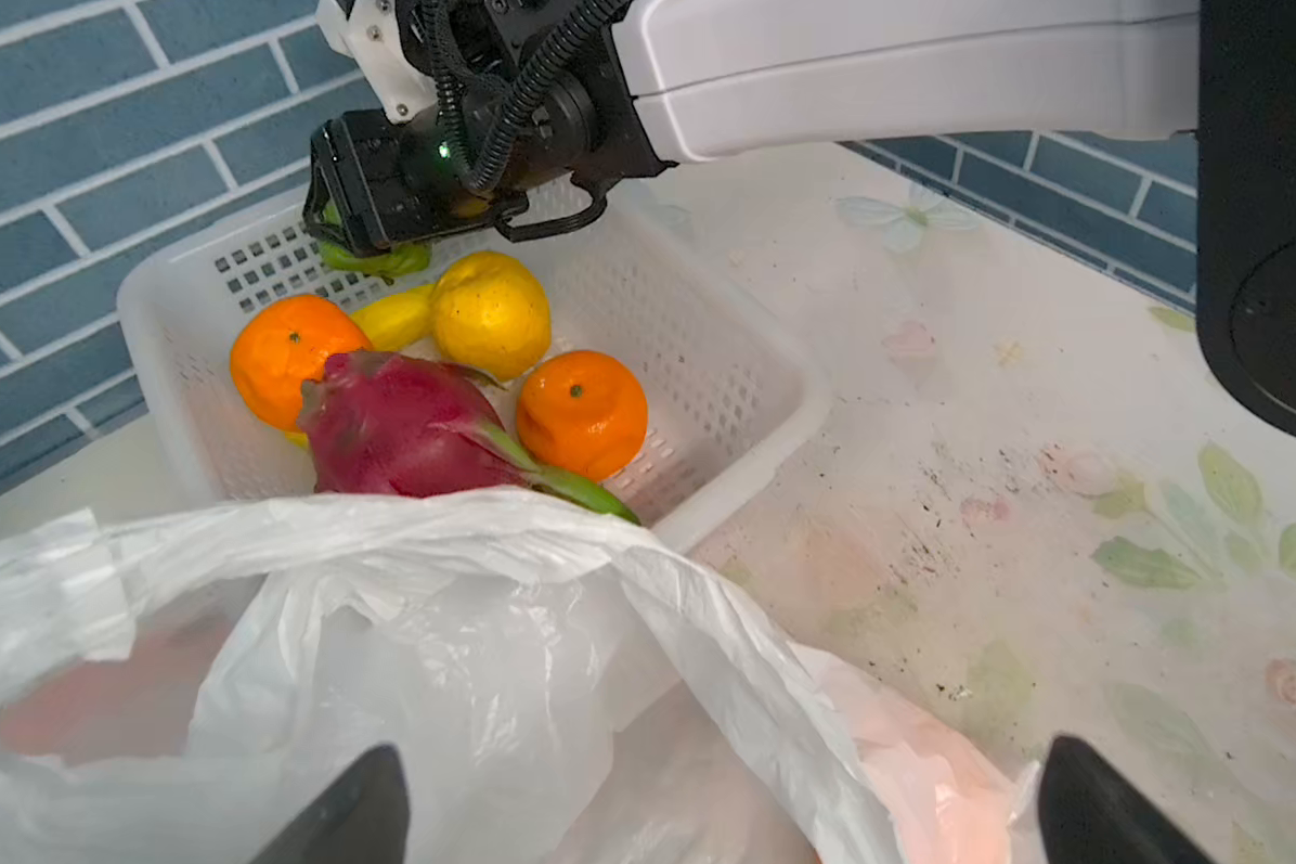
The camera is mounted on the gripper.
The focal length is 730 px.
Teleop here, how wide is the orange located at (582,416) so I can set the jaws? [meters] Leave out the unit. 0.075
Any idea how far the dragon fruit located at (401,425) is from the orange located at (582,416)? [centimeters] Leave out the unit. 9.4
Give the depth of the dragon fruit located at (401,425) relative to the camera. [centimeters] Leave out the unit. 36.4
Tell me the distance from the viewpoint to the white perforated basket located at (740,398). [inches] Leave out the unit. 16.0
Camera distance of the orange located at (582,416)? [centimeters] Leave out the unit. 41.1
